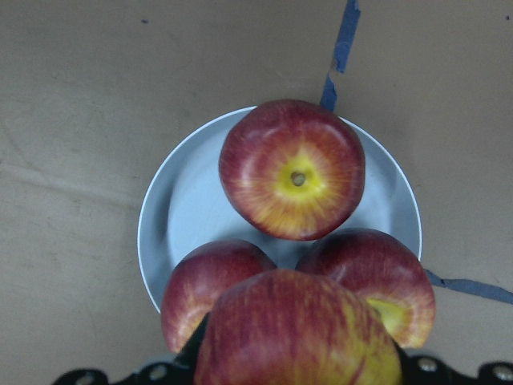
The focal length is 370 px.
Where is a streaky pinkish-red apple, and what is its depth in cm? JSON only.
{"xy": [298, 330], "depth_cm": 9.8}
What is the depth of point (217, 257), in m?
0.21
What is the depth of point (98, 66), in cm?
24.2
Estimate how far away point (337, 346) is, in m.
0.10
